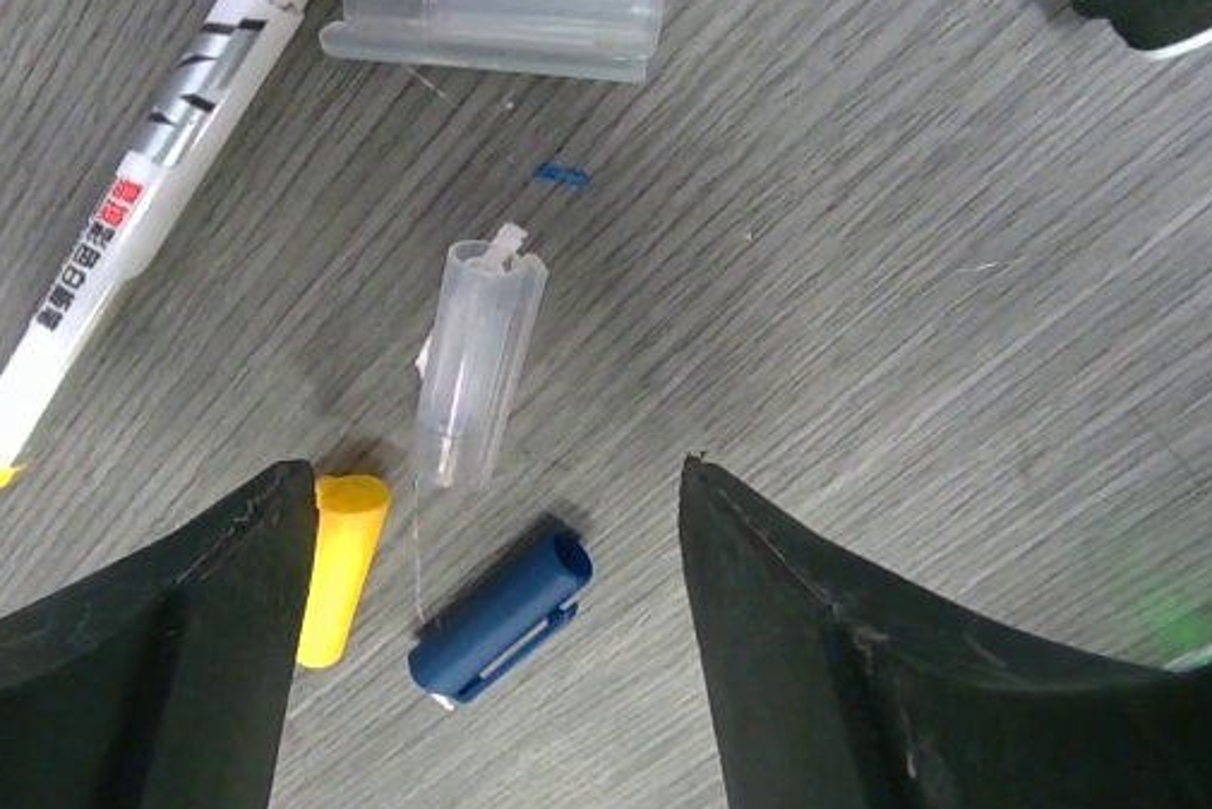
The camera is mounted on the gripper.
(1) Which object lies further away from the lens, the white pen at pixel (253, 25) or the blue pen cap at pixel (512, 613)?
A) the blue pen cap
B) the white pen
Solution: A
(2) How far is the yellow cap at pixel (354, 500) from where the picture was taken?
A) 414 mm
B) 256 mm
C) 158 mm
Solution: C
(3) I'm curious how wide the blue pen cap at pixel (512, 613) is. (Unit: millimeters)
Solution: 15 mm
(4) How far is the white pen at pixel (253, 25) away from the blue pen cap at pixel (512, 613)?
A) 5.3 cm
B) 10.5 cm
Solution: B
